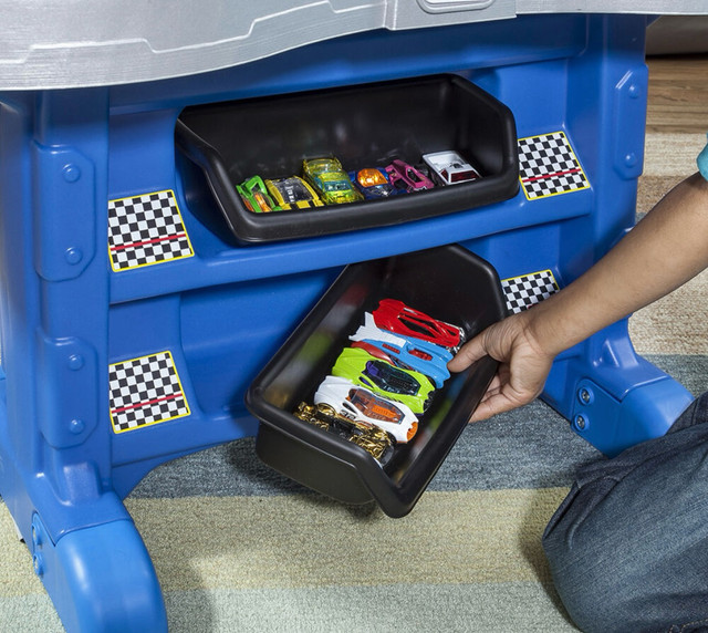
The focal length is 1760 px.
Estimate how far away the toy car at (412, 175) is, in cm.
122.4
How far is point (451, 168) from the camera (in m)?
1.223
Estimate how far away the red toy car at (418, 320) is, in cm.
126.5
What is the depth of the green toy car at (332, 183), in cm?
119.0
